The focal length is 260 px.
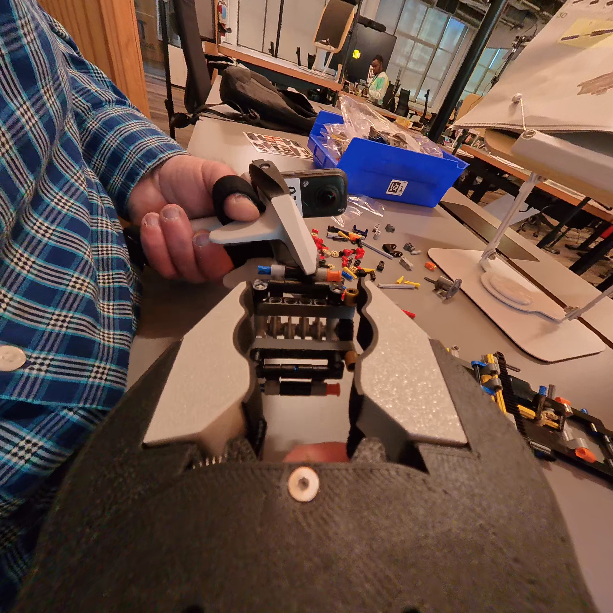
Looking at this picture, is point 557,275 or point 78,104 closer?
point 78,104

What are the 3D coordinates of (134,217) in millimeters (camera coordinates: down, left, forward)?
(-79, 152, 227)

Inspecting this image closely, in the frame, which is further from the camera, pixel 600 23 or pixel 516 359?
pixel 600 23

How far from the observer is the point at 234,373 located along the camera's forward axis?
78 millimetres

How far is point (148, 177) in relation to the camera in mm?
217

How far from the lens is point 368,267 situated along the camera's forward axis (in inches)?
13.87

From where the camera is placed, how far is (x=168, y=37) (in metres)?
1.292

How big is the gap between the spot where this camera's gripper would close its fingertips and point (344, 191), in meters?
0.152

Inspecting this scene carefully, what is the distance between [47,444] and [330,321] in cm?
13.8

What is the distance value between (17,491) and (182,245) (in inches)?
6.09

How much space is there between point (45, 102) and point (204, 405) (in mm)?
174

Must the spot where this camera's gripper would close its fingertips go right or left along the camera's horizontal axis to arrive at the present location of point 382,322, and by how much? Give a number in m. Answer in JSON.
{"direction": "right", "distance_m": 0.029}

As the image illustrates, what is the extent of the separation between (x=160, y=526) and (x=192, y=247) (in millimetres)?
189

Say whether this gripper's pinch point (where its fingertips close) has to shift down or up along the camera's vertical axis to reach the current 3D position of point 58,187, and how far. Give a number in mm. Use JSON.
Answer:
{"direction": "up", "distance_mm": 52}

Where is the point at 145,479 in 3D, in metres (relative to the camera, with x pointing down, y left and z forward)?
(0.036, 0.034, 0.053)

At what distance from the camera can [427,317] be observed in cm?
30.3

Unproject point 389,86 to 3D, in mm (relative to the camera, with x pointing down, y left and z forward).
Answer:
(-4186, -1575, 4890)

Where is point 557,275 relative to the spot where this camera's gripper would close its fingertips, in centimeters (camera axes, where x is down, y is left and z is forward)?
(-4.6, -48.2, 34.2)

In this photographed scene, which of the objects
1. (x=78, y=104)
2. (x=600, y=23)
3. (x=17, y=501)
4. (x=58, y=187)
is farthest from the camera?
(x=600, y=23)

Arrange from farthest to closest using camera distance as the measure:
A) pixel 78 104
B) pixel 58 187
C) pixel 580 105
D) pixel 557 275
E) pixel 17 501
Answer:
pixel 557 275
pixel 580 105
pixel 78 104
pixel 58 187
pixel 17 501

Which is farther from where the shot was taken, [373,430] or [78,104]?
[78,104]

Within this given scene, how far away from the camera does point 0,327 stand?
0.341ft

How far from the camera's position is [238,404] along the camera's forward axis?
68mm

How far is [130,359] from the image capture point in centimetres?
18.6

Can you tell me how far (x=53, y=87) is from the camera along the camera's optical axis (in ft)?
0.438

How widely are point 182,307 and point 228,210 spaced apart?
0.102 metres

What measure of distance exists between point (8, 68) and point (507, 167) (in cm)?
220.4
